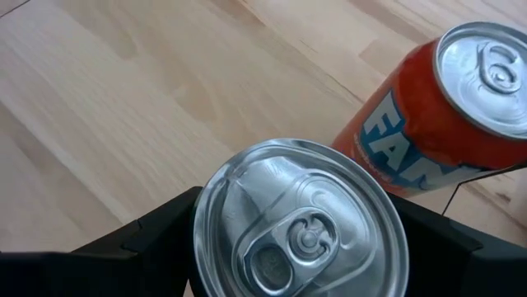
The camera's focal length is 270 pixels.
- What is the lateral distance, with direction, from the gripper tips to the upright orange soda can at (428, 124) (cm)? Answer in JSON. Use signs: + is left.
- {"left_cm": -5.6}
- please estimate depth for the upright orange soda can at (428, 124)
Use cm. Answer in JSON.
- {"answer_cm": 10.5}
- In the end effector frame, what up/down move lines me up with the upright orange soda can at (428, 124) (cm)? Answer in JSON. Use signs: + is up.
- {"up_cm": 2.9}
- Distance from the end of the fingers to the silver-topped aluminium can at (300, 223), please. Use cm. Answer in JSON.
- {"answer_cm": 4.2}
